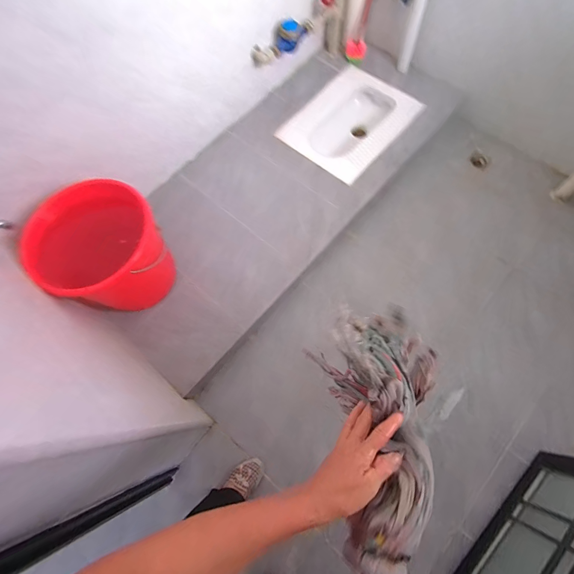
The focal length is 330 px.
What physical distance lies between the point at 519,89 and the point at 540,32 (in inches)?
8.05

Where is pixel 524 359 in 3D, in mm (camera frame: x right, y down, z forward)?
(866, 265, 1190)

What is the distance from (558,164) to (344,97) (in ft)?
3.296

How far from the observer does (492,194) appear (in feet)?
4.860

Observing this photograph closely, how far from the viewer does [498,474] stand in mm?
1096

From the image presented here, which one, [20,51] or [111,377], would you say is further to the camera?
[20,51]

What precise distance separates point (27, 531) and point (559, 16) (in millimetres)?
2068

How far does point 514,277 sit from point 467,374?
45.9 cm

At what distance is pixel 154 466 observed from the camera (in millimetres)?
874

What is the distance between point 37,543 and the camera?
538 mm

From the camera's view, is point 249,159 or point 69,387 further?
point 249,159

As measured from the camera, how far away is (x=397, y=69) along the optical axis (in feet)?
5.441

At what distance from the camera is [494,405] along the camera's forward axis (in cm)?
118.1

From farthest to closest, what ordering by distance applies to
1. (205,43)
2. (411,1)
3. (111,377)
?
(411,1) > (205,43) > (111,377)

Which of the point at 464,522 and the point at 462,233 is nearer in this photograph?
the point at 464,522

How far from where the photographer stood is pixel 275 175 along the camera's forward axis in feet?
4.655

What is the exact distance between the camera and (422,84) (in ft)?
5.352

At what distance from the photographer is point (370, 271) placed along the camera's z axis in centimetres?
133.9

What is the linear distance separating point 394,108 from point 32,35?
1.377 metres

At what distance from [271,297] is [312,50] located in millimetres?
1298

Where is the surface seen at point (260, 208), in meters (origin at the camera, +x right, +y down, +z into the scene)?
(-0.108, -0.317, 1.315)

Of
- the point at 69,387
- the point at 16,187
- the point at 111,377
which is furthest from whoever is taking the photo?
the point at 16,187

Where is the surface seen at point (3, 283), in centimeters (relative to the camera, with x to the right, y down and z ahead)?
(-60.2, -0.7, 69.2)
